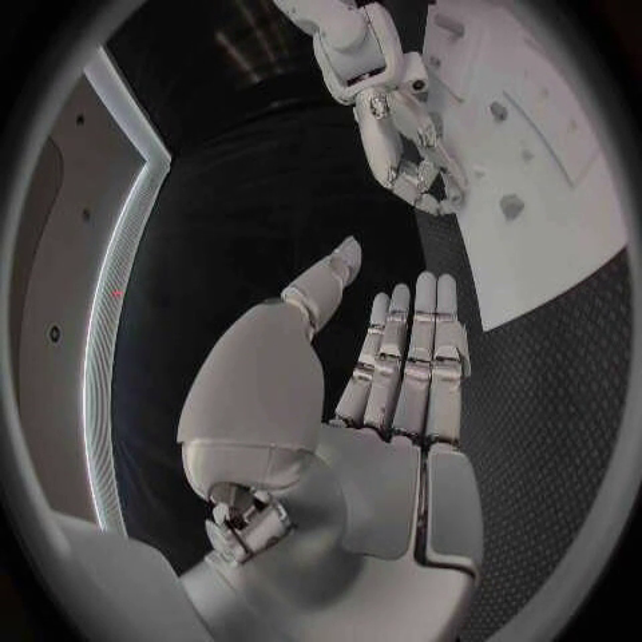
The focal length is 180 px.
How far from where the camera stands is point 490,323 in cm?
17.5
